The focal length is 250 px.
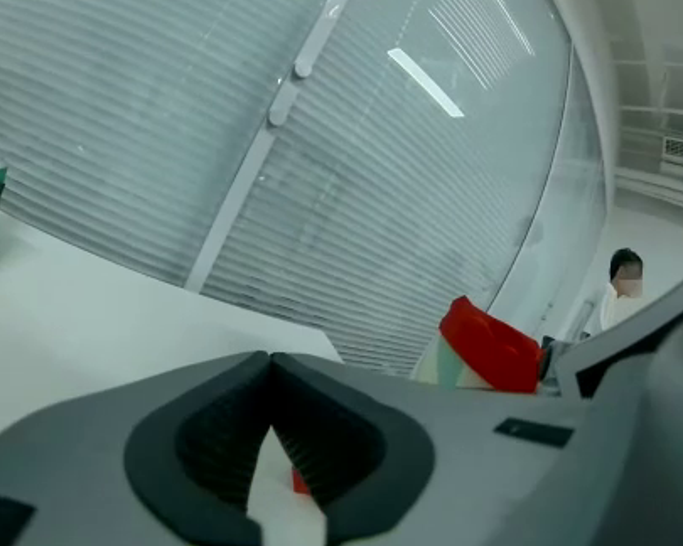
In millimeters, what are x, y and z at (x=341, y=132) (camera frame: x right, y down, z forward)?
(10, -251, 421)

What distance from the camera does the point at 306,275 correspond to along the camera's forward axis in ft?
1.69

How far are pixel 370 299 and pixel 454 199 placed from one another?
33.0 centimetres

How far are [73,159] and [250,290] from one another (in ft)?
1.27

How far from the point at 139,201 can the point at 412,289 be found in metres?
0.65

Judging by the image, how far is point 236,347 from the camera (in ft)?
1.04

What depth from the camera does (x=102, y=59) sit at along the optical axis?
17.3 centimetres

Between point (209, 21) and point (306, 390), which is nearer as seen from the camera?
point (306, 390)

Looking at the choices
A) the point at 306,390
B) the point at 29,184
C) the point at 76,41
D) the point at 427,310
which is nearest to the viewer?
the point at 306,390

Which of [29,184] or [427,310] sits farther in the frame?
[427,310]

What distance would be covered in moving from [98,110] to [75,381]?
1.202ft

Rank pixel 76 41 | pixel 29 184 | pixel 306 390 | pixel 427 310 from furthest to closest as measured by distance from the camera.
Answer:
pixel 427 310
pixel 29 184
pixel 76 41
pixel 306 390

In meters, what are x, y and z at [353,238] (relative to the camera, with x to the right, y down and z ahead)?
(0.025, -0.070, 0.532)

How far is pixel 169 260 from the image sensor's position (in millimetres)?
365

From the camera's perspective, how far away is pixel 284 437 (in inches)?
4.07

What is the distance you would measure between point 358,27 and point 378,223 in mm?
390

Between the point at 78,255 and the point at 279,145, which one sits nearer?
the point at 78,255

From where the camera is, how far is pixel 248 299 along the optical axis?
18.61 inches

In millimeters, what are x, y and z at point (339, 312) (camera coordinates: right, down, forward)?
(-3, 92, 605)

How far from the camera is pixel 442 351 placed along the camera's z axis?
0.23m

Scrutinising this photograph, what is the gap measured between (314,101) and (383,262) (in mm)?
374

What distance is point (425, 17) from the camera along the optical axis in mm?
402

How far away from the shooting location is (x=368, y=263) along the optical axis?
58.3 cm
